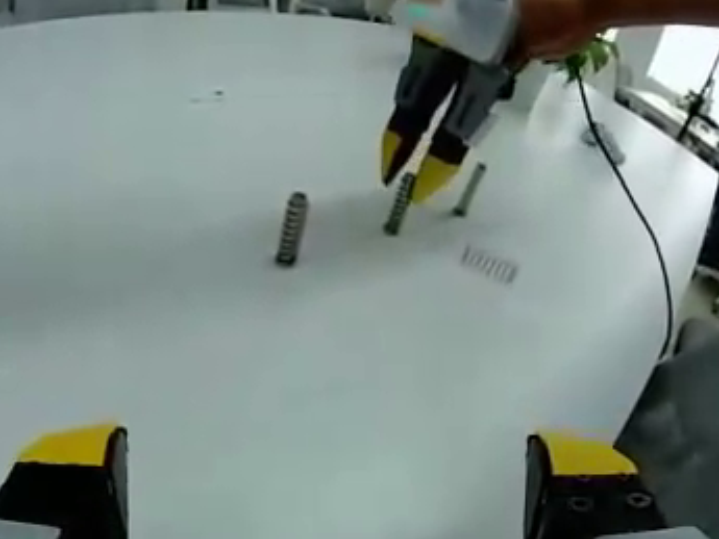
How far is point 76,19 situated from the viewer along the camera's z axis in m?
0.73

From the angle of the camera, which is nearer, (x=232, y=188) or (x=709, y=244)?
(x=232, y=188)

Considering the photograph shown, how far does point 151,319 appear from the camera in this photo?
25.0 cm

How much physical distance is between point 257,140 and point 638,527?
46.9 cm

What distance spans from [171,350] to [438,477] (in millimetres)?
168

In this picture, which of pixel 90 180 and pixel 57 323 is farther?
pixel 90 180

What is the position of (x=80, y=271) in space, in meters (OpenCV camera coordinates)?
(-0.190, 0.005, 0.258)

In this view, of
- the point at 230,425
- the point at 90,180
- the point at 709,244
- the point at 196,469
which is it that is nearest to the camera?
the point at 196,469

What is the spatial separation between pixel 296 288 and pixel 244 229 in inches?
2.82

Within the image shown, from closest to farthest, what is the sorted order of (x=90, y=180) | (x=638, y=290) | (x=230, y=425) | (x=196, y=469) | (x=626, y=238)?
(x=196, y=469) < (x=230, y=425) < (x=90, y=180) < (x=638, y=290) < (x=626, y=238)

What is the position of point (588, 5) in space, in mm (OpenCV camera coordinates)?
(177, -194, 255)

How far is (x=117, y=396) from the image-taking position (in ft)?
0.67

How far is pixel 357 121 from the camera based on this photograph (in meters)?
0.57

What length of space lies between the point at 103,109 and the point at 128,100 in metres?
0.04

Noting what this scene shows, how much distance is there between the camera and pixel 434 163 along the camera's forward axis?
12.97 inches

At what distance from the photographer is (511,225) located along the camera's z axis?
460 millimetres

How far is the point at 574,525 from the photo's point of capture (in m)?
0.07

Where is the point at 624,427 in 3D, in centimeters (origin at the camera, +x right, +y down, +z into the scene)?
(21.6, 13.2, 29.6)

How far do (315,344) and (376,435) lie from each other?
0.233 feet

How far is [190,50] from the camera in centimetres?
66.0

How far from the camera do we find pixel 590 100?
1.39 metres

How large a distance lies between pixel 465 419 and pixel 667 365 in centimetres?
24.0

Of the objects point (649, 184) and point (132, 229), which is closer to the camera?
point (132, 229)
